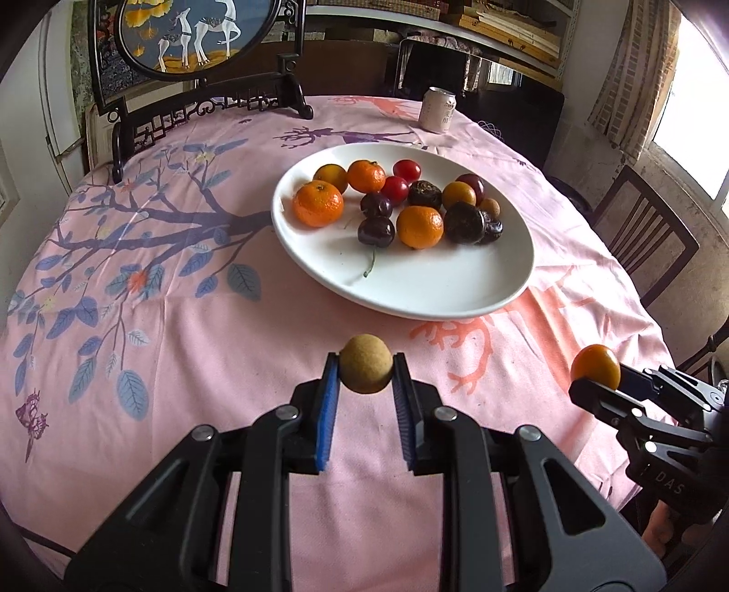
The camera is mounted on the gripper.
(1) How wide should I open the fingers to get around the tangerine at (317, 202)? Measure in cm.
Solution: approx. 4.4 cm
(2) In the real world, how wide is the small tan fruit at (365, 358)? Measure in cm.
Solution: approx. 2.2 cm
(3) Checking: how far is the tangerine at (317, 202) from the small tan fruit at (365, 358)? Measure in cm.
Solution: approx. 15.7 cm
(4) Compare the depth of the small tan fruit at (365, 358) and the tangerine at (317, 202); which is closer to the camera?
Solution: the small tan fruit
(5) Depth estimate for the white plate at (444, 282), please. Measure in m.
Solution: approx. 0.228 m
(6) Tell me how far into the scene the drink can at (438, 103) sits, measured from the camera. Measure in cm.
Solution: approx. 43.3 cm
